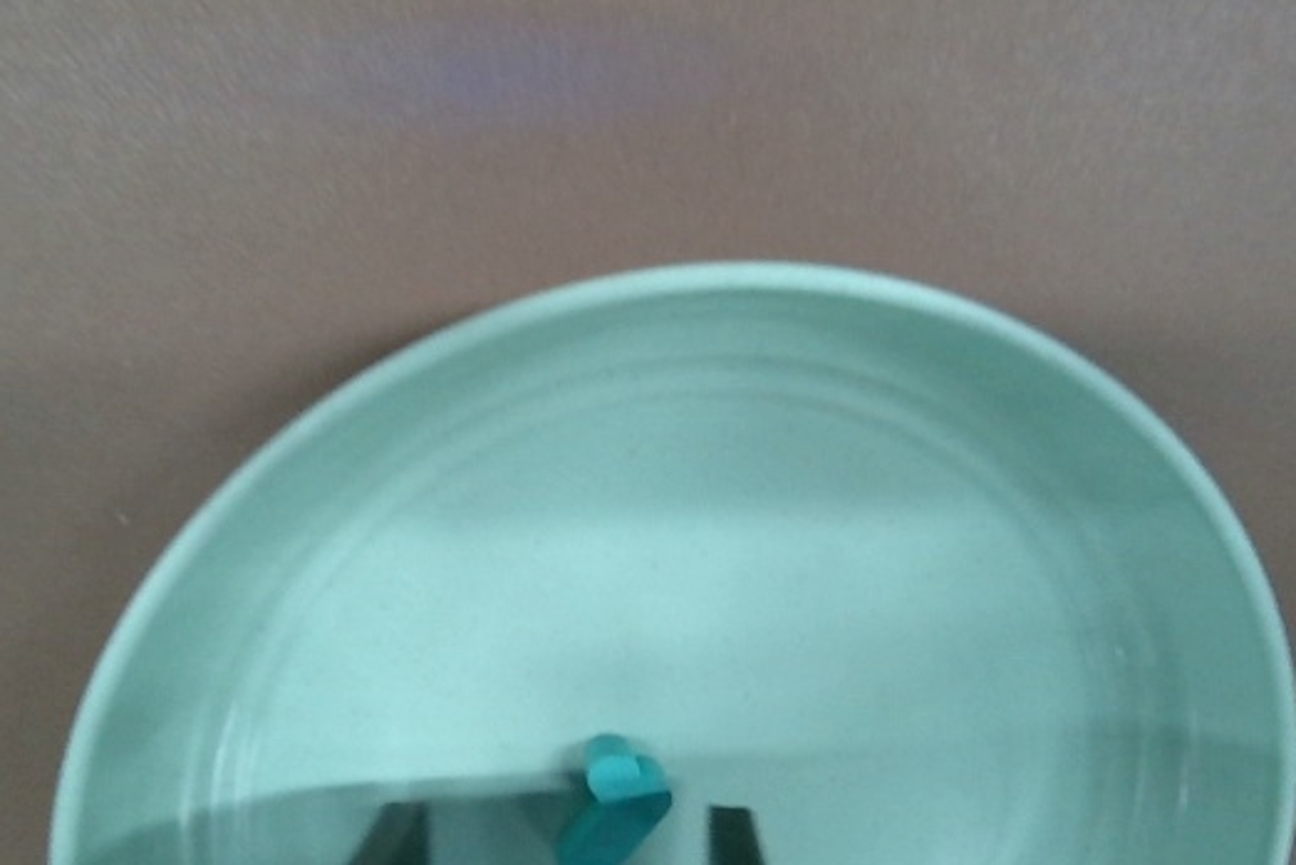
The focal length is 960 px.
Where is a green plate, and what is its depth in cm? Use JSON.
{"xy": [1029, 556], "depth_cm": 16.2}
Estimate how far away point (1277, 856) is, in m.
0.16
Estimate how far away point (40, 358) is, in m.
0.14
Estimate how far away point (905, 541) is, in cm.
16.2
